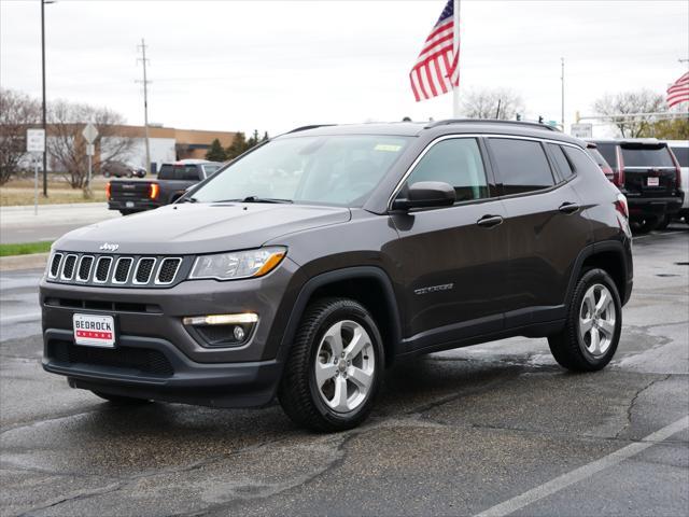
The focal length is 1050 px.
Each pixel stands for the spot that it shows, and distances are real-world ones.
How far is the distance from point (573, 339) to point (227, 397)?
10.2 feet

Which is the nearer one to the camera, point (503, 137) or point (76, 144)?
point (503, 137)

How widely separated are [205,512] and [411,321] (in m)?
2.20

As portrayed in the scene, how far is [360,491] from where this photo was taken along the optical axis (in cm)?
489

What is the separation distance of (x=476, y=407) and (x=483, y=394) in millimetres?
431

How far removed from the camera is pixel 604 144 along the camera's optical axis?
74.2ft

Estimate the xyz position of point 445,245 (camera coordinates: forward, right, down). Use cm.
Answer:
(664, 63, -8)

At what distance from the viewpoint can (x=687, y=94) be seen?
42312mm

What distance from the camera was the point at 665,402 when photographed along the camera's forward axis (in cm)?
681

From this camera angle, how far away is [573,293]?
25.3ft

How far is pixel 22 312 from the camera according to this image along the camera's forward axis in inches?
454

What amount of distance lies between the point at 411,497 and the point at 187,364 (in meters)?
1.41

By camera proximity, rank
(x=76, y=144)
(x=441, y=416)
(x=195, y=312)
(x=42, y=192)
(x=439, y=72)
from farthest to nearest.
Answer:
(x=76, y=144) → (x=42, y=192) → (x=439, y=72) → (x=441, y=416) → (x=195, y=312)

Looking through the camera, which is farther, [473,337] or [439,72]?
[439,72]

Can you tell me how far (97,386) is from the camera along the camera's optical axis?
5836mm

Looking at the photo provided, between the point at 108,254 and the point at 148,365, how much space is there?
646 mm

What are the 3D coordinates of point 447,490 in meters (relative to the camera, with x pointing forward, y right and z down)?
(4.90, 0.48, 1.08)

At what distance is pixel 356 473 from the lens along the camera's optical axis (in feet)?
17.0

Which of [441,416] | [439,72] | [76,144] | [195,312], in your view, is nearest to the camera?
[195,312]

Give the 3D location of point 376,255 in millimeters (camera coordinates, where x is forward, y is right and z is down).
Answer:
(6137, 185, -16)

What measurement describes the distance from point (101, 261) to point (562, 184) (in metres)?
3.63

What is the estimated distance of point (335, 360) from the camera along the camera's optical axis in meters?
5.93

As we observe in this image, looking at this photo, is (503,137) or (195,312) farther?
(503,137)
